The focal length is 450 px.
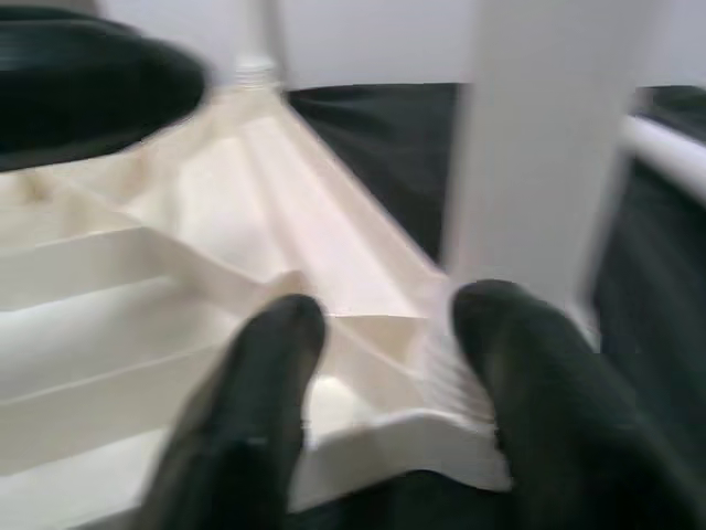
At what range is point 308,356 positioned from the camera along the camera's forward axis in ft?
0.27

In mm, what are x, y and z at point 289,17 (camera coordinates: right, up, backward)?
(-74, 290, -533)

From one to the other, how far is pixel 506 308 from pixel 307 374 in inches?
1.51

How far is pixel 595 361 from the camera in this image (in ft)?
0.21

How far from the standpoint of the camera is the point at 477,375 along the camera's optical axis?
0.09 metres

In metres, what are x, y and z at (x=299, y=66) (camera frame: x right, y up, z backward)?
(-0.065, 0.241, -0.559)

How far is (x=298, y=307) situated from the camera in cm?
9.2

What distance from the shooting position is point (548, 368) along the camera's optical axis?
6.4 cm

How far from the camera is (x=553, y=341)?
68 millimetres

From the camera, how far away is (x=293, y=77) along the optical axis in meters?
0.57

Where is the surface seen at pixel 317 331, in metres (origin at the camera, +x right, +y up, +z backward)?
(-0.007, -0.015, -0.091)

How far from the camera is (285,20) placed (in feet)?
1.76

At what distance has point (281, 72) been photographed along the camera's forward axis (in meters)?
0.57
